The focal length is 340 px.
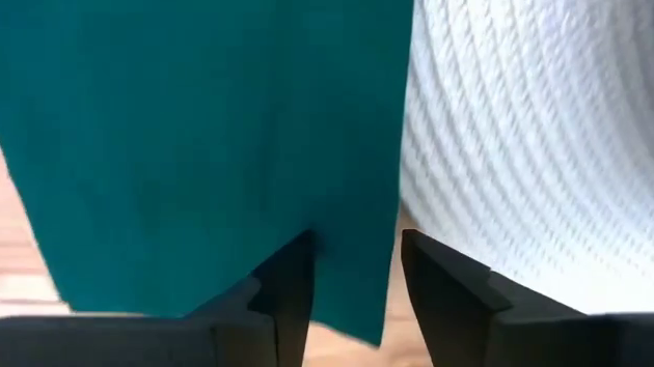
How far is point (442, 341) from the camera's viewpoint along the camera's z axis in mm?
76

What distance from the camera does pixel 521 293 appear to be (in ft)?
0.208

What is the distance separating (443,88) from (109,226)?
0.121m

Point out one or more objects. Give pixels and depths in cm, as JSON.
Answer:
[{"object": "cloth", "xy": [201, 131], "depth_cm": 10.6}, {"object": "plate", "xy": [534, 131], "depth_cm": 9.7}]

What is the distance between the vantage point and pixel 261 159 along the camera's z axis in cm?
10.8

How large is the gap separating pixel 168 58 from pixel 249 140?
1.29 inches

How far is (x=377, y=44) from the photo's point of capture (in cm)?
9.1

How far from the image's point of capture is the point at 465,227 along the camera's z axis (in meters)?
0.110

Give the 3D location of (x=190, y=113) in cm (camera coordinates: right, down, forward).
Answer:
(-4.2, -2.2, 10.4)

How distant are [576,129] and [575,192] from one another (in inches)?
0.82

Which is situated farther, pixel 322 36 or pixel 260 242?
pixel 260 242

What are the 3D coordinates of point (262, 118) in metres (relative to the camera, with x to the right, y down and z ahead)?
(-0.020, -0.020, 0.103)

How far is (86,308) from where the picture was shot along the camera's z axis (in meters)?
0.133

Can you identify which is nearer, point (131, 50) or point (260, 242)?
point (131, 50)

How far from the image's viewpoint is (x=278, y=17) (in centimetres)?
9.2

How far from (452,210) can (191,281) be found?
9.8 centimetres

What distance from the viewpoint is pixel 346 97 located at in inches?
3.85
